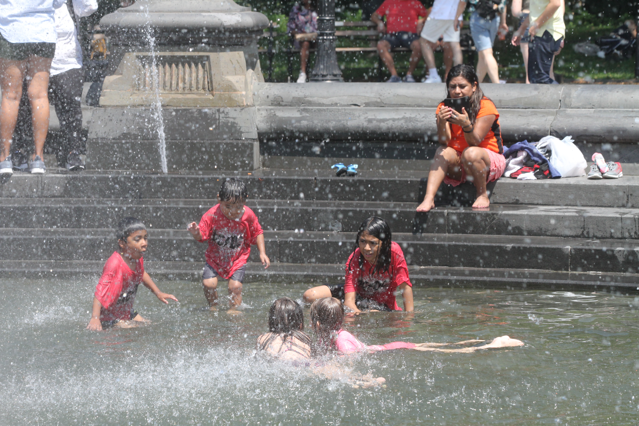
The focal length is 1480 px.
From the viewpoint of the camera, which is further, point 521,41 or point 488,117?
point 521,41

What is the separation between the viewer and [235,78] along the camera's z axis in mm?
14977

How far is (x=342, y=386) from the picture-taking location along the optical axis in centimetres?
762

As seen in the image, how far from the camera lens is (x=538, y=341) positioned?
8.83 m

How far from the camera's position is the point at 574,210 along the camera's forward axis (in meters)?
12.6

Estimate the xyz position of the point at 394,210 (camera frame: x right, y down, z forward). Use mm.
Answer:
(648, -23, 12797)

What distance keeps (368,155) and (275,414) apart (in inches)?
327

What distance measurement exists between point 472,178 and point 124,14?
4.31 m

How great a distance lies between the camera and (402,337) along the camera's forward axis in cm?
916

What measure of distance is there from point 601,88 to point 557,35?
1.43 meters

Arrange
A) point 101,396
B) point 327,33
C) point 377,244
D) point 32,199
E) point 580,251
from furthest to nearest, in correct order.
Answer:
point 327,33
point 32,199
point 580,251
point 377,244
point 101,396

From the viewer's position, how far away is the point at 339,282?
11.8m

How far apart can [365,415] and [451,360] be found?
1.43 metres

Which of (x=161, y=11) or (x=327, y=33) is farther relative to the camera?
(x=327, y=33)

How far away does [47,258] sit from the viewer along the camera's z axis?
12711 mm

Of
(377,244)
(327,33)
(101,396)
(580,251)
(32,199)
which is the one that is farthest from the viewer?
(327,33)

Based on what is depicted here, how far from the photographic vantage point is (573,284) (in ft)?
36.3

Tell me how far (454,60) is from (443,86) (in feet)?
11.4

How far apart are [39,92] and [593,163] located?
5.33 metres

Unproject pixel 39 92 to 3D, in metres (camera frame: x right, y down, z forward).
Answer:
(-2.66, -1.15, 14.07)

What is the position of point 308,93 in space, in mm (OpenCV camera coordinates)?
(-116, -1242, 15383)

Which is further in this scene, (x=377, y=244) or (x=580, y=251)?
(x=580, y=251)

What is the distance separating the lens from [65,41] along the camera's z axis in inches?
586
